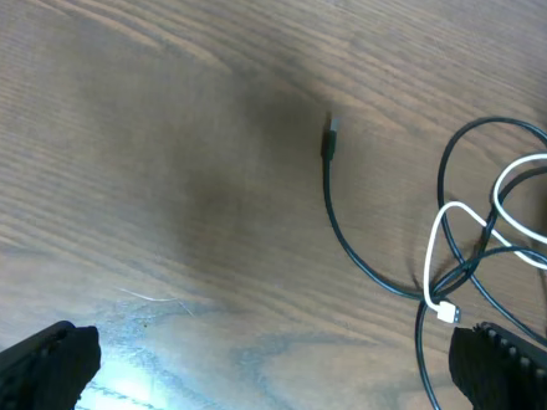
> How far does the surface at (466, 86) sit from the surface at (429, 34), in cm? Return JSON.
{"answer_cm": 6}
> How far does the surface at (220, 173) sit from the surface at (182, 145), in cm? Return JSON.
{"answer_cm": 4}
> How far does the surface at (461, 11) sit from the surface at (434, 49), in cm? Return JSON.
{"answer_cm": 6}
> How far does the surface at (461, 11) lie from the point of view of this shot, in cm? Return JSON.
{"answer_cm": 40}
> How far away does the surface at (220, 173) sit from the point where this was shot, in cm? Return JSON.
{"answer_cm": 32}
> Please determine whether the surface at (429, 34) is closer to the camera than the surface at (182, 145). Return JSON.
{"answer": false}
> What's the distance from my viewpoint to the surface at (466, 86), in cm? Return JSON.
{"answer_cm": 38}
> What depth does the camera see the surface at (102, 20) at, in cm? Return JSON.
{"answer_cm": 33}
